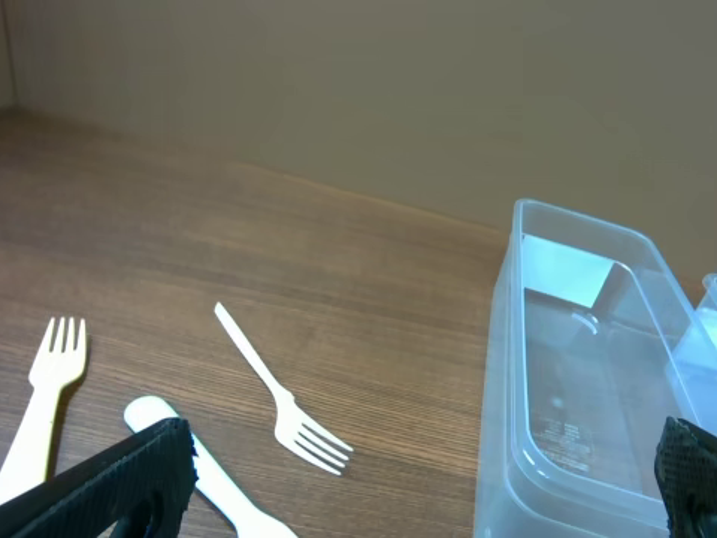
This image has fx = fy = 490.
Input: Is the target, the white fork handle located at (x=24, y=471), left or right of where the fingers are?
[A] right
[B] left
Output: B
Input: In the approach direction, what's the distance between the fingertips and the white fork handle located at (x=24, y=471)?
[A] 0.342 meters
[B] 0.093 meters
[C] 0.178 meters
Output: B
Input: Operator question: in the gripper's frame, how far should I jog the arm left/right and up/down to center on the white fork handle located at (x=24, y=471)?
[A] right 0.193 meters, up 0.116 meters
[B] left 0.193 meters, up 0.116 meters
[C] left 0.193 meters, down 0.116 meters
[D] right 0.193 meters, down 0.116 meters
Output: C
